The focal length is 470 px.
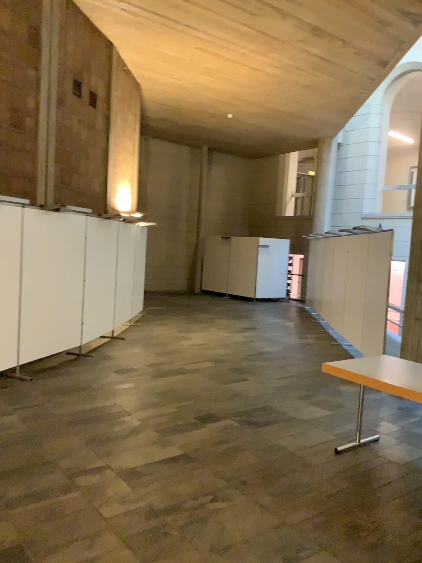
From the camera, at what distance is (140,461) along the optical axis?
3.44 m

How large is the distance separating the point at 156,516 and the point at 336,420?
88.8 inches

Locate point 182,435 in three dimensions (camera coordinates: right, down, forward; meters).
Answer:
(-0.23, 1.35, 3.93)

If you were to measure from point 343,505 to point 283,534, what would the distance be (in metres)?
0.54

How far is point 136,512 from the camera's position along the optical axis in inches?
110

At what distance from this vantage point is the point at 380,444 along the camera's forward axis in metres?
4.00

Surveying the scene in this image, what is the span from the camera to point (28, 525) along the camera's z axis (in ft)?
8.55

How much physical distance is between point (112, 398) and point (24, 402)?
2.72 feet

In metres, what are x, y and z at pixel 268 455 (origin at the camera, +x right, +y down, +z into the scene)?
(0.45, 1.41, 3.65)

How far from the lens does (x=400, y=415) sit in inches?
183

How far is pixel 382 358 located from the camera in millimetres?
4121

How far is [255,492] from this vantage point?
310cm

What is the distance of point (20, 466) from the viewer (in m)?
3.27

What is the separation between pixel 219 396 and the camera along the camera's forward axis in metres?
4.95

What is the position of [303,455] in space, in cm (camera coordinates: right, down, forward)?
(74, 142, 369)
